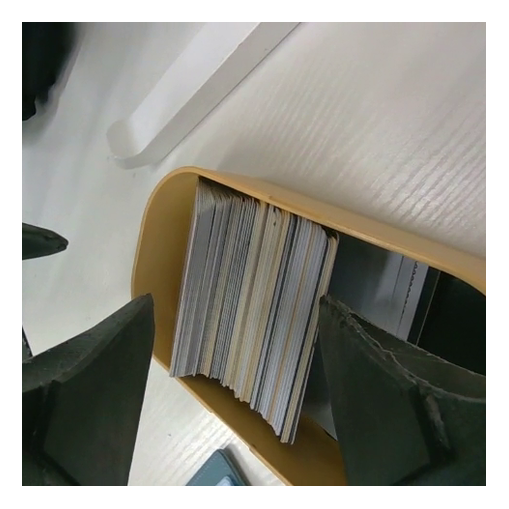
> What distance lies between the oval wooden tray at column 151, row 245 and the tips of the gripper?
0.076 m from the fingertips.
